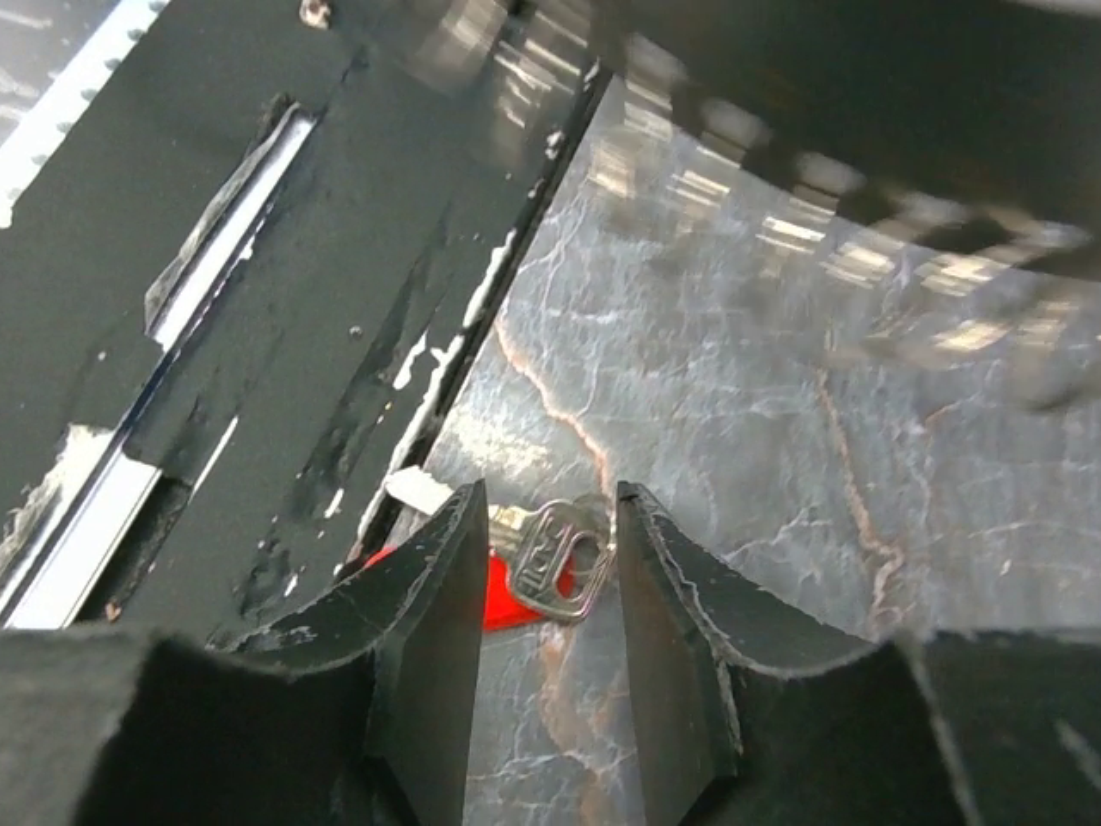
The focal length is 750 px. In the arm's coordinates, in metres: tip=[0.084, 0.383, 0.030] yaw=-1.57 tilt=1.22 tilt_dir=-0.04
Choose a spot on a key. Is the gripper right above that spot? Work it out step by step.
Key: pixel (549, 541)
Spot straight below the gripper: (539, 521)
Error right in the picture: about 0.003 m
Error up in the picture: about -0.004 m
Picture right, in the arm's axes = (cos(yaw), sin(yaw)) = (cos(-1.57), sin(-1.57)) = (0.001, -1.000)
Picture up, in the arm's axes = (-sin(yaw), cos(yaw)) = (1.000, 0.001)
Move = error right * picture right + error up * picture up = 0.003 * (0.001, -1.000) + (-0.004) * (1.000, 0.001) = (-0.004, -0.003) m
Target = tip + move = (0.084, 0.383) + (-0.004, -0.003) = (0.080, 0.380) m
Length of the move = sqrt((-0.004)^2 + (-0.003)^2) = 0.005 m
Lined up (within 0.02 m)? 0.005 < 0.02, so yes
